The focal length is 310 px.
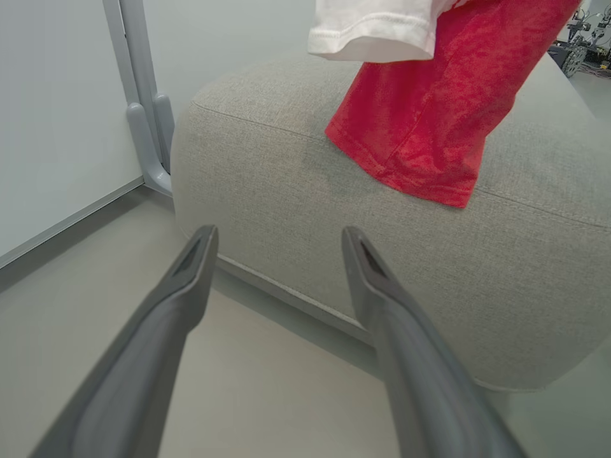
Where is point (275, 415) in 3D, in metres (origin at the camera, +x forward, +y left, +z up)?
(0.424, 0.042, -0.265)

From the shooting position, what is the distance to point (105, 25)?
0.50 m

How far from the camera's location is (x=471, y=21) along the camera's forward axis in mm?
262

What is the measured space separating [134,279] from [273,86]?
0.44m

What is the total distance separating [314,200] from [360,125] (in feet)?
0.29

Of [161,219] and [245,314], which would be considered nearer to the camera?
[245,314]

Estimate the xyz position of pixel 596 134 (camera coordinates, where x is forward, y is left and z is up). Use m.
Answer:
(0.354, -0.313, 0.102)

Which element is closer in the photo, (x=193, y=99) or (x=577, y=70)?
(x=193, y=99)

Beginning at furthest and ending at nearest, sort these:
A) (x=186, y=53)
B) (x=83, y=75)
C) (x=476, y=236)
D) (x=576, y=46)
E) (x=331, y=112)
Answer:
(x=576, y=46), (x=186, y=53), (x=83, y=75), (x=331, y=112), (x=476, y=236)

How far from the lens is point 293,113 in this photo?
1.198 ft

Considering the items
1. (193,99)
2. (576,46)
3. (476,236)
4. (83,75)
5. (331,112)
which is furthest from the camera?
(576,46)

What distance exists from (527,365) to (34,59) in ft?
2.54

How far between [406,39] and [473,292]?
0.777 feet

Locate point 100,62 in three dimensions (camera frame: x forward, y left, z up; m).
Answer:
(0.518, 0.366, 0.302)

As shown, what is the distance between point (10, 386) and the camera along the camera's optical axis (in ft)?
1.26

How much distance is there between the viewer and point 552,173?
30.3 centimetres

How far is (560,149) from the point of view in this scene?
0.32 m

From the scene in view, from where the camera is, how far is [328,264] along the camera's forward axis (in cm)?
38.1

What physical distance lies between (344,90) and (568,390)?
0.58 m

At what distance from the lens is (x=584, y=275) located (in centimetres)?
28.4

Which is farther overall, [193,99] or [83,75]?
[83,75]

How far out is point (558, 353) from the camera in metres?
0.32

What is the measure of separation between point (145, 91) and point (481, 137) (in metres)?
0.63
